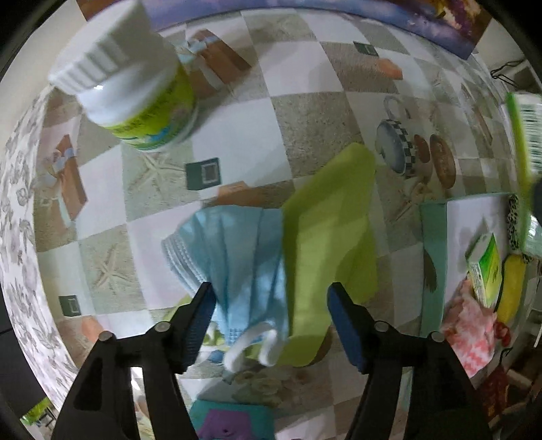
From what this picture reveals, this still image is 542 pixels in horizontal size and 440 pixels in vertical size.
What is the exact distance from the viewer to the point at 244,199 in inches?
5.22

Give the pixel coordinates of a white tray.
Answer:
(474, 230)

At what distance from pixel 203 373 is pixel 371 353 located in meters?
0.13

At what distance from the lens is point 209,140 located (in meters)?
0.13

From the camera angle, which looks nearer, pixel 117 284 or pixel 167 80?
pixel 167 80

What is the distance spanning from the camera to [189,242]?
0.11m

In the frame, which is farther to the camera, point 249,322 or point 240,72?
point 240,72

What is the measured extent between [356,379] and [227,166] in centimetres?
20.3

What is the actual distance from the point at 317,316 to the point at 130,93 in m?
0.17

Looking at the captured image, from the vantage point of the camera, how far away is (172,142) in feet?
0.39

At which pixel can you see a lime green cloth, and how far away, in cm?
(325, 243), 13.4 cm

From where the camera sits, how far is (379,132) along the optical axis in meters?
0.14

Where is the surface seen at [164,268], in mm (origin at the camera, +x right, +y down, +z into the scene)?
(-74, 25, 130)

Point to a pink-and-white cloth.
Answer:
(471, 335)

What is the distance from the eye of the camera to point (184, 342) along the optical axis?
66mm

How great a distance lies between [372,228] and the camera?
0.14m

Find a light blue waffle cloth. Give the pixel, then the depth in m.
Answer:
(234, 257), 0.103 m

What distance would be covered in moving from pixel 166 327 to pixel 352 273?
120 mm

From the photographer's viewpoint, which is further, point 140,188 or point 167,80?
point 140,188

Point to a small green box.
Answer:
(484, 271)

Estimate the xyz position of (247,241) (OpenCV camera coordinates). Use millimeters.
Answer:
(-11, 4, 104)

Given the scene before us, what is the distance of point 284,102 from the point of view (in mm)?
132
